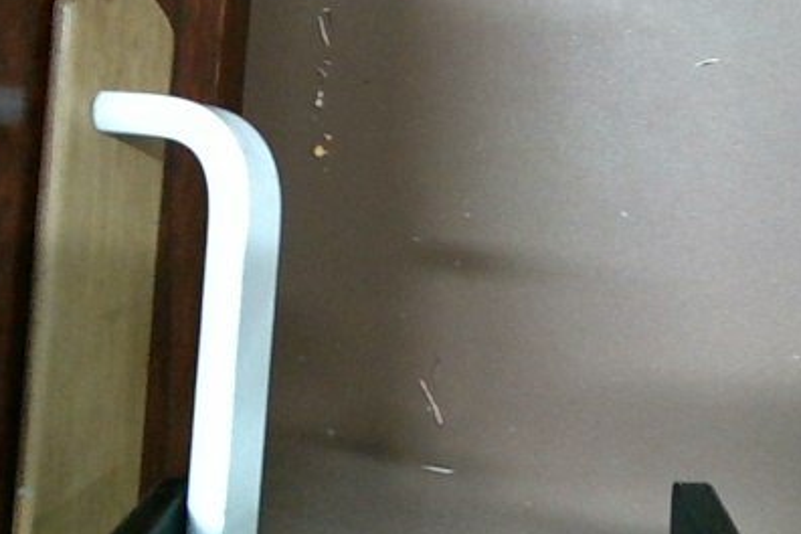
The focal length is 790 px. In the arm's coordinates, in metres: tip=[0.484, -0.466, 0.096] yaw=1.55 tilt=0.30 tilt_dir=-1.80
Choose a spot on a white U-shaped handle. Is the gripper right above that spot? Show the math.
White U-shaped handle: at (233, 377)
Going straight down, the gripper lands at: (554, 376)
Gap right in the image: about -0.024 m
Gap up in the image: about 0.034 m
Image right, in the arm's axes = (cos(yaw), sin(yaw)) = (cos(1.55), sin(1.55)) = (0.021, 1.000)
Image up, in the arm's axes = (-sin(yaw), cos(yaw)) = (-1.000, 0.021)
Move = gap right * image right + gap up * image up = -0.024 * (0.021, 1.000) + 0.034 * (-1.000, 0.021) = (-0.035, -0.023) m
Target = tip + move = (0.484, -0.466) + (-0.035, -0.023) = (0.449, -0.489) m
Distance to move = sqrt((-0.035)^2 + (-0.023)^2) = 0.042 m
Lined up (within 0.02 m)? 0.042 >= 0.02, so no
